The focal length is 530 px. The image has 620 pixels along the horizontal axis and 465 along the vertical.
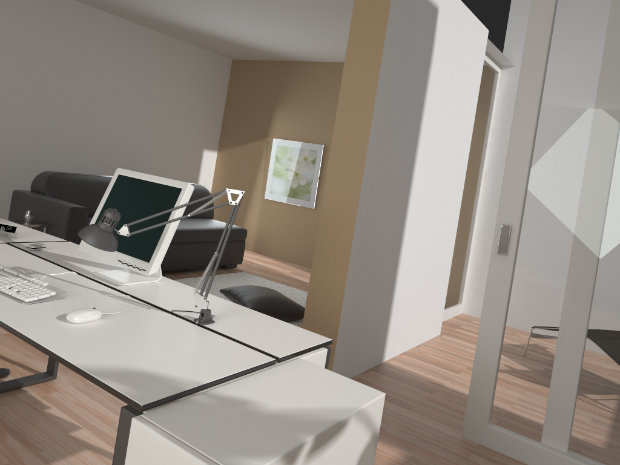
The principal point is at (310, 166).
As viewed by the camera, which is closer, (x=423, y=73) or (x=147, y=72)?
(x=423, y=73)

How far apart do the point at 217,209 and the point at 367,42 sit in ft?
16.3

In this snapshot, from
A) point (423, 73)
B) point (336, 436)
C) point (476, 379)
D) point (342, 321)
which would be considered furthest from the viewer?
point (423, 73)

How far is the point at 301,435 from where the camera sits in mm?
1177

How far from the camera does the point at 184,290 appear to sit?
2.15 m

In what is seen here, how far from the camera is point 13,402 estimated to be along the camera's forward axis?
7.89 ft

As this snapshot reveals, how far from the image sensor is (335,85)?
672 centimetres

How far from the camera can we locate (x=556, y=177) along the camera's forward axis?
2.66m

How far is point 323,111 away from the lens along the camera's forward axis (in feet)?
22.3

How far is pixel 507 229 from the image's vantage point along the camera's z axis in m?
2.73

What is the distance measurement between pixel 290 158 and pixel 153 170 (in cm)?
177

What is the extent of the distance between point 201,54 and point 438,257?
14.7 feet

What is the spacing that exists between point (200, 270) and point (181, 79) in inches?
107

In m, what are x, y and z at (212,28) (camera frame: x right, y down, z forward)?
(-1.10, -1.55, 5.98)

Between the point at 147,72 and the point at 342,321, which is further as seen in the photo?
the point at 147,72

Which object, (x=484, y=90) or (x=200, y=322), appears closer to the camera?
(x=200, y=322)

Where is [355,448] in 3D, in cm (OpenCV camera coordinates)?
(12, 73, 137)

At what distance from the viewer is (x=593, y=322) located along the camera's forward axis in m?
2.51

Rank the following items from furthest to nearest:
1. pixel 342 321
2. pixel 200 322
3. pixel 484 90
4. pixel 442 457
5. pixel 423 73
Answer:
pixel 484 90, pixel 423 73, pixel 342 321, pixel 442 457, pixel 200 322

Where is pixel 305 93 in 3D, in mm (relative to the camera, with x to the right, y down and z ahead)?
(-59, -956, 6974)

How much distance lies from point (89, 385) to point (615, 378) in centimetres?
252

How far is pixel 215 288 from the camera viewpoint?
486 centimetres

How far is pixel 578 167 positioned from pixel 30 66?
511 centimetres
